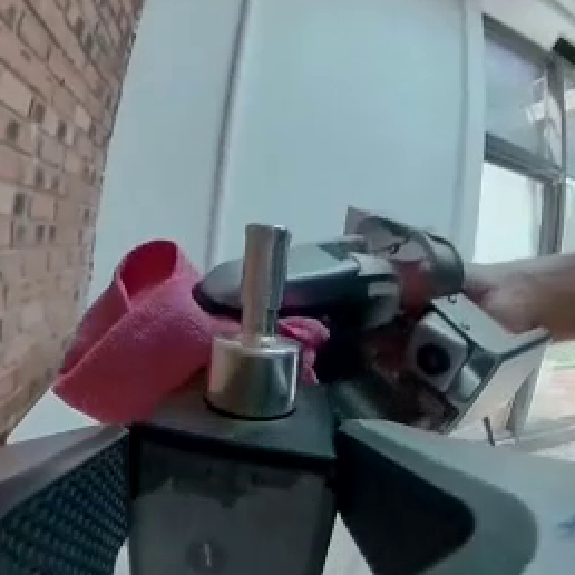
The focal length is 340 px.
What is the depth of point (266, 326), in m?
0.095
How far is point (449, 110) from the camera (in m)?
1.195
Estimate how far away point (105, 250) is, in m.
1.034
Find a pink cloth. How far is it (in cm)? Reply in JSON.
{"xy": [143, 337], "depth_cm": 13.3}
